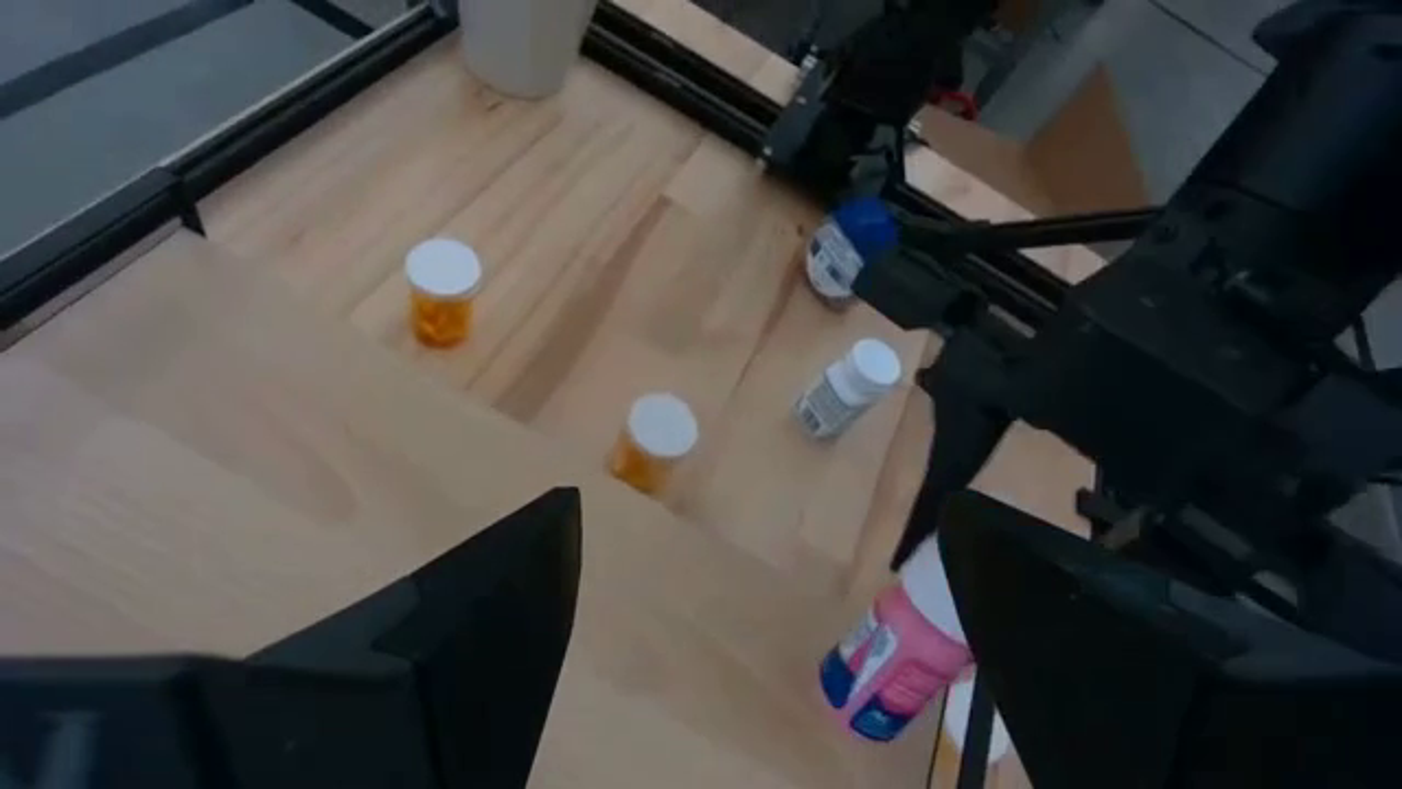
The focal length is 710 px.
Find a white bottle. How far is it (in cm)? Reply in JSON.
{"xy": [859, 375], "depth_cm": 50.5}
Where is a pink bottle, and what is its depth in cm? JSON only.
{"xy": [903, 654], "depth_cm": 24.8}
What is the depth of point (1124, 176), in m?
1.425
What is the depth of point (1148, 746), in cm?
6.5
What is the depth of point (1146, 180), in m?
1.374
